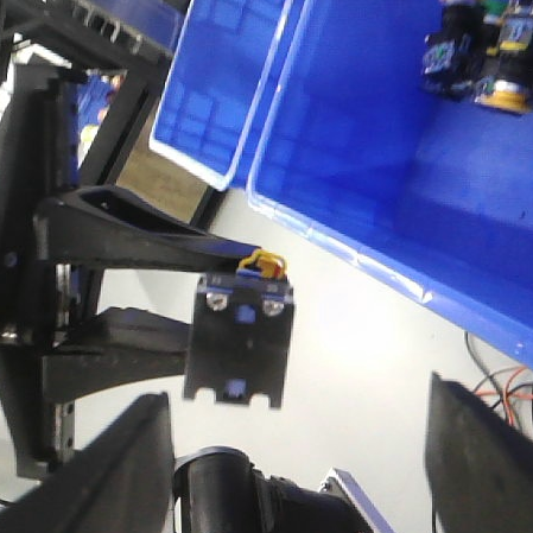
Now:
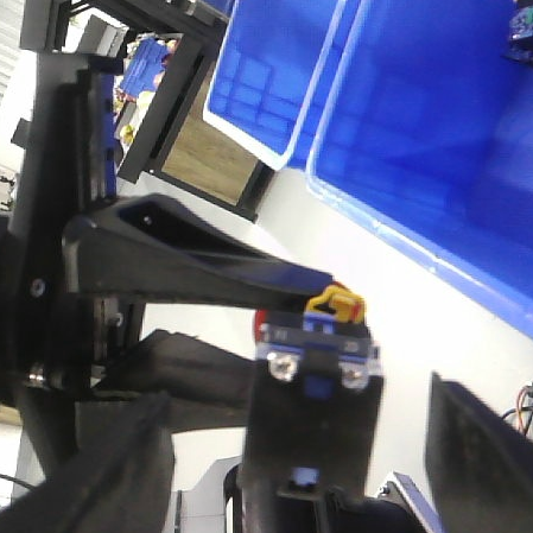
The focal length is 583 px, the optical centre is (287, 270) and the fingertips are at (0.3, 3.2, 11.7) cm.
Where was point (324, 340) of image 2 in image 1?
[250, 284]
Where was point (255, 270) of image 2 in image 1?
[197, 242]
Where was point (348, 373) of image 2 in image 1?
[268, 305]
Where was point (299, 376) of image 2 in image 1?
[229, 307]
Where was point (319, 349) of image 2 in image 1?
[246, 289]
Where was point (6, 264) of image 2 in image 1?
out of view
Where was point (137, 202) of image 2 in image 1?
[96, 190]
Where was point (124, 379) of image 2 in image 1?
[83, 340]
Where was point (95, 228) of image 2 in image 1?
[62, 205]
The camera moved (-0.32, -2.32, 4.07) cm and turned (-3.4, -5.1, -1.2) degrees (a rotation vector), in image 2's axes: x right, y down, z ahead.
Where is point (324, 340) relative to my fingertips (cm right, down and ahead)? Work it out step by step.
Same point in image 1: (250, 284)
Lens distortion: small
Without the rotation = (250, 284) rotated by (3.4, 5.1, 1.2) degrees = (302, 249)
Parallax in y = 249 − 340 = -91 px
Pixels from centre = 249 − 270 = -21 px
Depth = (focal length × move down − pixels from centre × move ahead) ÷ parallax = (583 × (-2.32) − (-21) × 4.07) ÷ (-91) = (-1352.56 − (-85.47)) ÷ (-91) = -1267.09 ÷ (-91) = 13.9 cm
Right of the camera = (x − centre x) × depth ÷ focal length = (324 − 287) × 13.9 ÷ 583 = 0.9 cm
Down from the camera = (y − centre y) × depth ÷ focal length = (340 − 270) × 13.9 ÷ 583 = 1.7 cm
From the fingertips = (right, down, depth) − fingertips = (0.9, 1.7, 13.9) − (0.3, 3.2, 11.7) = (0.6, -1.5, 2.2) cm
If I closed now, would that point be between the fingertips? no
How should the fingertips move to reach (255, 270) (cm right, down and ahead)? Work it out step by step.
Same point in image 1: (197, 242)
Lens distortion: small
Without the rotation = (197, 242) rotated by (3.4, 5.1, 1.2) degrees = (250, 206)
Parallax in y = 206 − 270 = -64 px
Pixels from centre = 206 − 270 = -64 px
Depth = (focal length × move down − pixels from centre × move ahead) ÷ parallax = (583 × (-2.32) − (-64) × 4.07) ÷ (-64) = (-1352.56 − (-260.48)) ÷ (-64) = -1092.08 ÷ (-64) = 17.1 cm
Right of the camera = (x − centre x) × depth ÷ focal length = (255 − 287) × 17.1 ÷ 583 = -0.9 cm
Down from the camera = (y − centre y) × depth ÷ focal length = (270 − 270) × 17.1 ÷ 583 = 0.0 cm
From the fingertips = (right, down, depth) − fingertips = (-0.9, 0.0, 17.1) − (0.3, 3.2, 11.7) = (-1.2, -3.2, 5.4) cm
If I closed now, would that point be between the fingertips? no
